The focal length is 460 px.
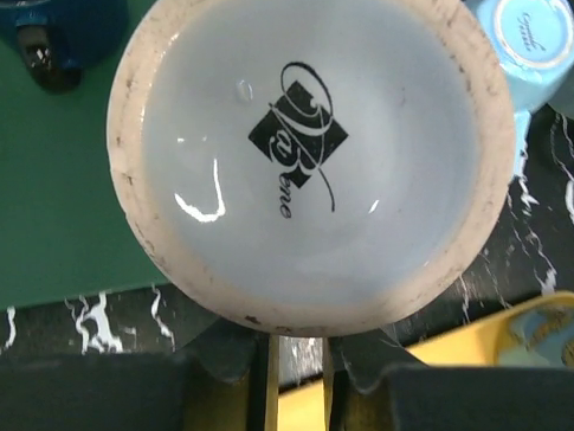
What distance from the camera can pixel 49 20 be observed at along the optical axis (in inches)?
9.63

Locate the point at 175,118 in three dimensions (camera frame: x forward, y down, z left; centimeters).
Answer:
(7.9, -1.6, 1.9)

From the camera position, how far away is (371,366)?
0.242 feet

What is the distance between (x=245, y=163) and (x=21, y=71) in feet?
0.97

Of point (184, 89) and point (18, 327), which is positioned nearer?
point (184, 89)

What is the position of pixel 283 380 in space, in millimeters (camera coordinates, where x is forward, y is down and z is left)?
(304, 109, 2)

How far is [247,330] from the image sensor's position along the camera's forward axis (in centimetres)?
9.4

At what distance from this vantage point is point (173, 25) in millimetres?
74

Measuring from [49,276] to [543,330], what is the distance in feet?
1.03

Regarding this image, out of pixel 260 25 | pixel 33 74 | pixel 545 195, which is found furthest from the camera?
pixel 545 195

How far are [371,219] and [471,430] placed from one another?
5.4 cm

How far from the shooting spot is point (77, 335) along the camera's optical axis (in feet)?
0.97

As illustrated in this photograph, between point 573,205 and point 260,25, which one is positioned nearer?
point 260,25

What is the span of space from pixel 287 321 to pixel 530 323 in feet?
0.88

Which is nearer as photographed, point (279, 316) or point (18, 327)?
point (279, 316)

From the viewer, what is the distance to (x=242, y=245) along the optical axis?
88 millimetres

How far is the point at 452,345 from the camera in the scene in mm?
319

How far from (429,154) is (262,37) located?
35mm

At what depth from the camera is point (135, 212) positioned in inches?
3.28

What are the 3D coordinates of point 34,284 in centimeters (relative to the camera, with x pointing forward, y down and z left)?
(29.7, 4.4, 15.9)

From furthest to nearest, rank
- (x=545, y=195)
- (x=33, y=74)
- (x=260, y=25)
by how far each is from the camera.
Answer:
(x=545, y=195)
(x=33, y=74)
(x=260, y=25)

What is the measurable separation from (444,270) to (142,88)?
0.06 metres

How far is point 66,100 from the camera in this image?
1.030 feet
